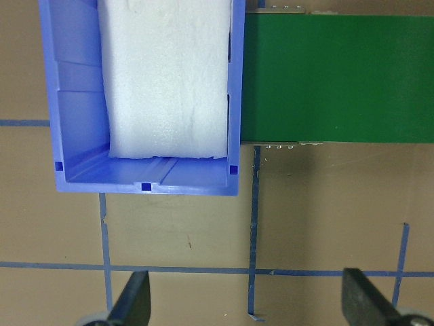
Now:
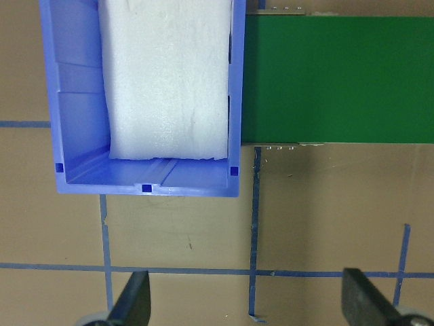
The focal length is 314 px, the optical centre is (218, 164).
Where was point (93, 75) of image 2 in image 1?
[92, 73]
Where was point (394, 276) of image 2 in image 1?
[393, 275]
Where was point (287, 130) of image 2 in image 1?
[286, 129]
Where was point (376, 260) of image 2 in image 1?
[375, 259]
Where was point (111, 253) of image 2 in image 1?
[110, 252]
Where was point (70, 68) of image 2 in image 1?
[70, 67]
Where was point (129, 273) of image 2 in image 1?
[129, 272]
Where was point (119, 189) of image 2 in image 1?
[119, 188]
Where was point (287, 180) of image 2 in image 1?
[287, 180]
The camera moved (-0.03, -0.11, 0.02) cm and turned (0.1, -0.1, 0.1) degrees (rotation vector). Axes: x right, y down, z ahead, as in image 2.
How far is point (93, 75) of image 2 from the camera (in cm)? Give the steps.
In image 1: (92, 73)
Lens distortion: small
Without the rotation = (92, 73) rotated by (-0.1, 0.1, -0.1) degrees = (93, 74)
Shift in y = 74 - 75 = -1 px, too small to triangulate
Depth by eye ~ 40.0 cm
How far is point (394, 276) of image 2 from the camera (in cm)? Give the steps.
In image 1: (393, 275)
Lens distortion: small
Without the rotation = (393, 275) rotated by (-0.1, 0.1, -0.1) degrees = (394, 275)
Shift in y = 275 - 276 = -1 px, too small to triangulate
Depth by eye ~ 51.2 cm
